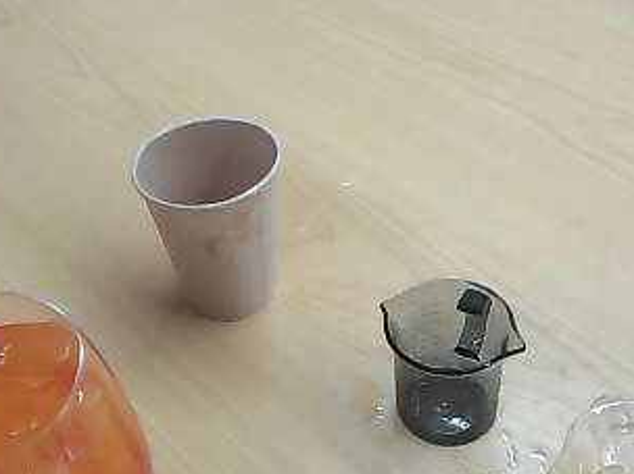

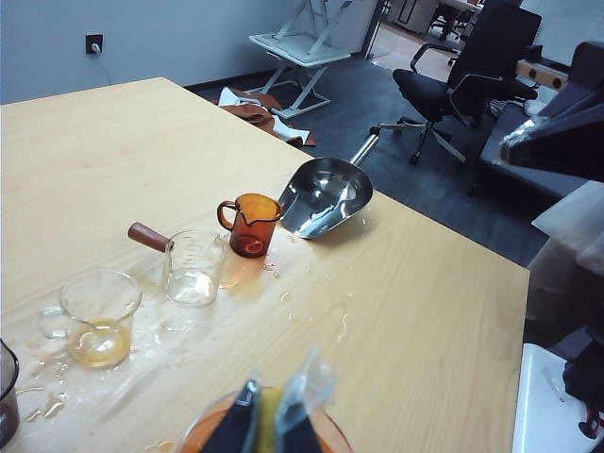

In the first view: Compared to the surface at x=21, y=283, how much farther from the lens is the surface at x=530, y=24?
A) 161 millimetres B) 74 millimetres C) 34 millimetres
A
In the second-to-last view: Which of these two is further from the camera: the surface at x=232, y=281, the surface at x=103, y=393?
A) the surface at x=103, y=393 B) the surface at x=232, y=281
B
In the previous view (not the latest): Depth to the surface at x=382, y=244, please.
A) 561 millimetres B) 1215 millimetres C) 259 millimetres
A
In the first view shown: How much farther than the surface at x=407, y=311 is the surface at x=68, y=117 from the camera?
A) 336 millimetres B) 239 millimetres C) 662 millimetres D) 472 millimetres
B
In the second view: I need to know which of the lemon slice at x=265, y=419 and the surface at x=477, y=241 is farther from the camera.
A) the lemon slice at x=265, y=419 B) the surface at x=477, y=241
B
